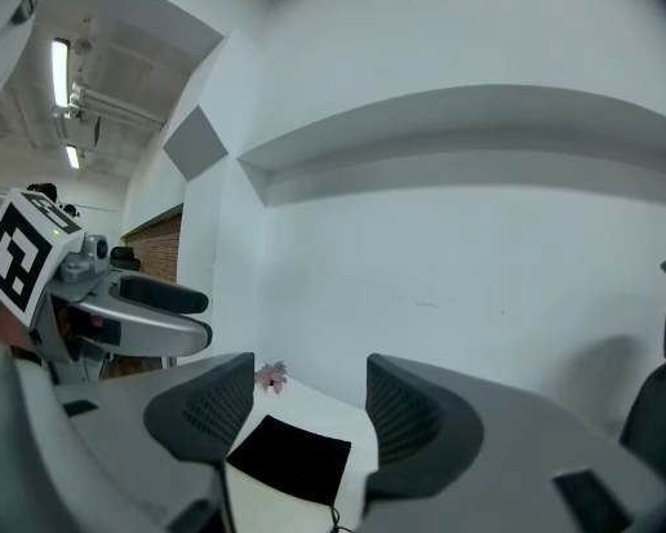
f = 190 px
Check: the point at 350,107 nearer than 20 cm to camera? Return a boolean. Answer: false
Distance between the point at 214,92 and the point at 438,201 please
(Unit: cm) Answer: The distance is about 77.9 cm.
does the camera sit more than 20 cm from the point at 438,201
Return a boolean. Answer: true
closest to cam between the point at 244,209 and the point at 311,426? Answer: the point at 311,426
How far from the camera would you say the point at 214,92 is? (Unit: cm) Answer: Close to 44.9 cm.
